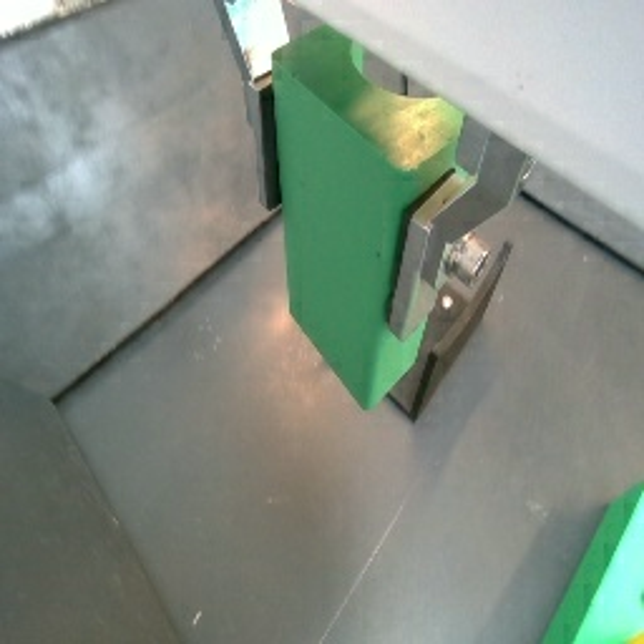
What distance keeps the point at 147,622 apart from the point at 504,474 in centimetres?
26.9

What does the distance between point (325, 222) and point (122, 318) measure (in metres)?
0.276

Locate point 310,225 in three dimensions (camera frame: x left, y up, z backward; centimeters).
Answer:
(0.1, 2.9, -15.3)

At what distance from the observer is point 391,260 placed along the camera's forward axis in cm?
12.7

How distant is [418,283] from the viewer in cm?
12.3

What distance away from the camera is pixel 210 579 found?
0.271 meters

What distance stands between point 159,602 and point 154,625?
0.068 feet

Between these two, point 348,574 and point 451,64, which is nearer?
point 451,64

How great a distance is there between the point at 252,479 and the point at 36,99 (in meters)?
0.295

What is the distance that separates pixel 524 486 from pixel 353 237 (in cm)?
26.0

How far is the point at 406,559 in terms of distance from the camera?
11.04 inches

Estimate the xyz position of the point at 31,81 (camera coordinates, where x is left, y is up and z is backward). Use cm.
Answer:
(23.4, 15.1, -32.3)

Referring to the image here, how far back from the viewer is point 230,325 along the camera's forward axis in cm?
37.5

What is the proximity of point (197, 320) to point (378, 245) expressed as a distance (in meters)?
0.285

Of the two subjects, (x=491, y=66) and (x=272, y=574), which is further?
(x=272, y=574)

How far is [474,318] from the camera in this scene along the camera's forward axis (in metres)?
0.335

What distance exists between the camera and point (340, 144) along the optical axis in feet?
0.389

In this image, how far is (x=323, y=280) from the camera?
0.539 ft

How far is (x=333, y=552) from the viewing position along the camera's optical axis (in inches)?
11.09

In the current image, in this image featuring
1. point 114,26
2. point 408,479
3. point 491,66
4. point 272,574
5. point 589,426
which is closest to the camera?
point 491,66

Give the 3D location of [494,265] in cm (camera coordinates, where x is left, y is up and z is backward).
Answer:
(-15.2, 3.8, -33.1)

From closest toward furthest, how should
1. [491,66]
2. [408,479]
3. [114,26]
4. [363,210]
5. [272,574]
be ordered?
[491,66], [363,210], [272,574], [408,479], [114,26]

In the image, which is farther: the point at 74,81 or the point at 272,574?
the point at 74,81
